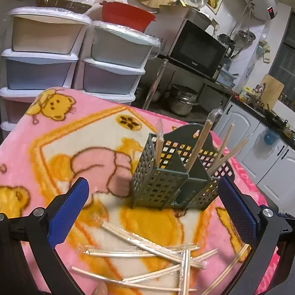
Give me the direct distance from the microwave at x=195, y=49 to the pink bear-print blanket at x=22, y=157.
Roughly 957 mm.
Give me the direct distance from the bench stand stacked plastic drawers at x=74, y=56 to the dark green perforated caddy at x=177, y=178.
Roughly 606 mm.
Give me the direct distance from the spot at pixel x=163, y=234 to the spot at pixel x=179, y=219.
Roughly 53 mm.
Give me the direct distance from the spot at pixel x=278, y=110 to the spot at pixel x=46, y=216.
Roughly 2367 mm.
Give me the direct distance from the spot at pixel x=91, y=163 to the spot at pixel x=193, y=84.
Roughly 1640 mm.
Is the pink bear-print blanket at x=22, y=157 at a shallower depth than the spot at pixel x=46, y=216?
No.
